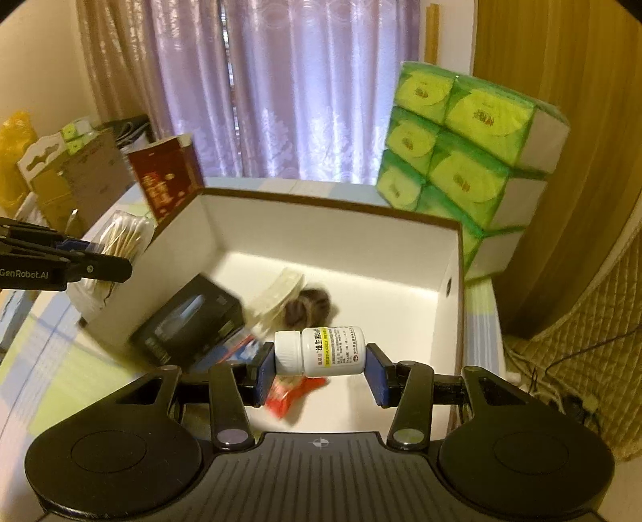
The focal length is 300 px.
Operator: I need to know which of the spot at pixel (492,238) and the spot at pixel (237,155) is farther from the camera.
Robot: spot at pixel (237,155)
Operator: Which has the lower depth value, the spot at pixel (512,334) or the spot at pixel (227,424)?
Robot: spot at pixel (227,424)
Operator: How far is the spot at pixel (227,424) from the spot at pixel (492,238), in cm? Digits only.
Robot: 36.8
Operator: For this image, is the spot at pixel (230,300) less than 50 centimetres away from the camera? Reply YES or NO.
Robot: YES
